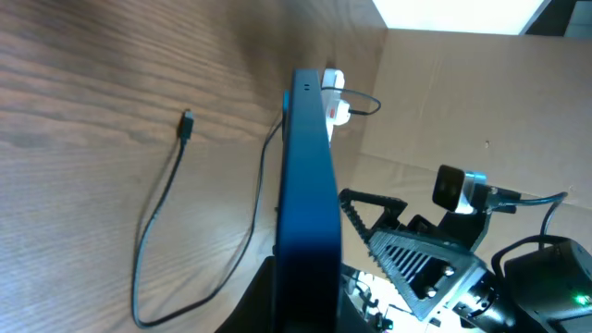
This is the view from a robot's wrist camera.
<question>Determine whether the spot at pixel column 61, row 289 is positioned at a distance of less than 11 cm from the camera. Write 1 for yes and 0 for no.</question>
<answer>0</answer>
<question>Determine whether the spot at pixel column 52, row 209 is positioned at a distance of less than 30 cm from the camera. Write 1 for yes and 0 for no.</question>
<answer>1</answer>
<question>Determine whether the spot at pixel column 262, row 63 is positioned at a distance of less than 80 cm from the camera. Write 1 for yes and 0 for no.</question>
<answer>1</answer>
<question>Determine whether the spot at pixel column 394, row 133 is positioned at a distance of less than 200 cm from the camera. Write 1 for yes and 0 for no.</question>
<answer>1</answer>
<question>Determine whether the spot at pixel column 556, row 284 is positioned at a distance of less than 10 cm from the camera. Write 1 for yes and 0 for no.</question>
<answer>0</answer>
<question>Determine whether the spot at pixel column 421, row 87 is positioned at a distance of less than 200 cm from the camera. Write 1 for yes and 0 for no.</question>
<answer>1</answer>
